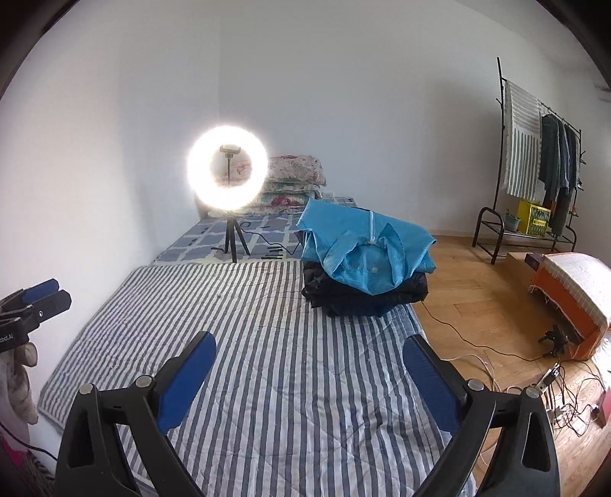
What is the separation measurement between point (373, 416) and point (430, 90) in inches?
80.84

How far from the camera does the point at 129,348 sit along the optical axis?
475 mm

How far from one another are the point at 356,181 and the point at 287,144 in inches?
23.25

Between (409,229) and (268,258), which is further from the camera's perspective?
(268,258)

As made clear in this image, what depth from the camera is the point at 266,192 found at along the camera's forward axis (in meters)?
1.327

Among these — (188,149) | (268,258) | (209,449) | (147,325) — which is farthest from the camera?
(188,149)

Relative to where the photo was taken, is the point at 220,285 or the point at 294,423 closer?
the point at 294,423

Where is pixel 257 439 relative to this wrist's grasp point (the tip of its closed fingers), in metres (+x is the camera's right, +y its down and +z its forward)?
(-0.076, 0.262, 0.187)

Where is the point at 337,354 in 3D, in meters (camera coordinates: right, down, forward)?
(0.076, 0.191, 0.470)

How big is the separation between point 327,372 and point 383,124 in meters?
1.726

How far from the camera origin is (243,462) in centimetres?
27.6

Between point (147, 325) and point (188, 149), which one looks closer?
point (147, 325)

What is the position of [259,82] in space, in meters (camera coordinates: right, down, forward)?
(-0.310, -1.336, 1.346)

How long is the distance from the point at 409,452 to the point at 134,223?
1.130m

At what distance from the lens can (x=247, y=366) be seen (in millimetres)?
458

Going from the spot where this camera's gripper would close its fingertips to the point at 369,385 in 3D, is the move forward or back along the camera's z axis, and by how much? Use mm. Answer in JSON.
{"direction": "forward", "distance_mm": 264}

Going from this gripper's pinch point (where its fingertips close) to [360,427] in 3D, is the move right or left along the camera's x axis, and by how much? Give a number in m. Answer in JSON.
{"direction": "right", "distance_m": 0.098}

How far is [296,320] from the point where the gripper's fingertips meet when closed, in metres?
0.460

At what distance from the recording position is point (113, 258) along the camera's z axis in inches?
26.99

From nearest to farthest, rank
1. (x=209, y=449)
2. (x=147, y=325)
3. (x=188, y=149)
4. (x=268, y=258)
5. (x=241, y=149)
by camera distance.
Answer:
(x=209, y=449)
(x=147, y=325)
(x=241, y=149)
(x=268, y=258)
(x=188, y=149)

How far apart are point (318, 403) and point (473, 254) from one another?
5.922 ft

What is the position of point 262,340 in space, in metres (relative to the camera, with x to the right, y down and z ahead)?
(-0.092, 0.176, 0.526)

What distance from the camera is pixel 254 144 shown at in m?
0.696

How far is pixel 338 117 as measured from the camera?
4.832 feet

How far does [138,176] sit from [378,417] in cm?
113.2

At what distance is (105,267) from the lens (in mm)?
642

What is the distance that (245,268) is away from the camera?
2.634 feet
